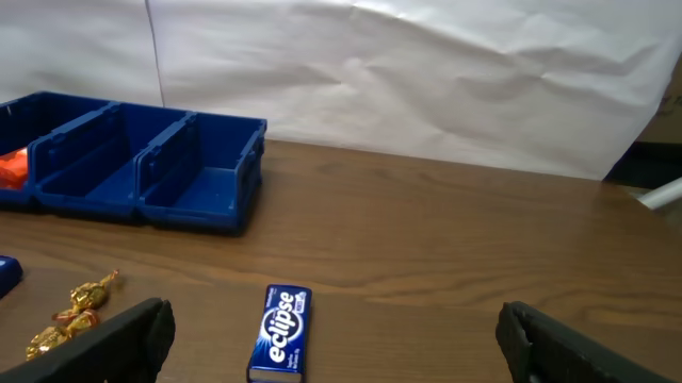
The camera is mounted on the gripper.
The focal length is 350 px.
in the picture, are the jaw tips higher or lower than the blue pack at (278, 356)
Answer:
higher
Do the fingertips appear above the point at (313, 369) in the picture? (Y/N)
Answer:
Y
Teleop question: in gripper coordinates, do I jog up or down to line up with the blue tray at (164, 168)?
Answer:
down
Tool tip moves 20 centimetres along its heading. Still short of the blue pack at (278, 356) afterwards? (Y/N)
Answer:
N
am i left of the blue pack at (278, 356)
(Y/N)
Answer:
N
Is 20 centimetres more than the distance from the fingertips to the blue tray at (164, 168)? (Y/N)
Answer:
N
